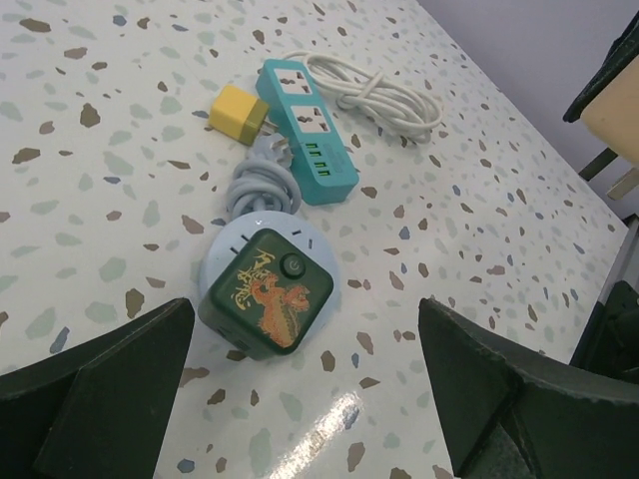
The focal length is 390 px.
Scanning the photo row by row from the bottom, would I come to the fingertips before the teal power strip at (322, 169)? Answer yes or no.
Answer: Yes
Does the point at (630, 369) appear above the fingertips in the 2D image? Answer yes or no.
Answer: No
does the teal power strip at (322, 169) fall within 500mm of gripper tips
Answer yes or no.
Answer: Yes
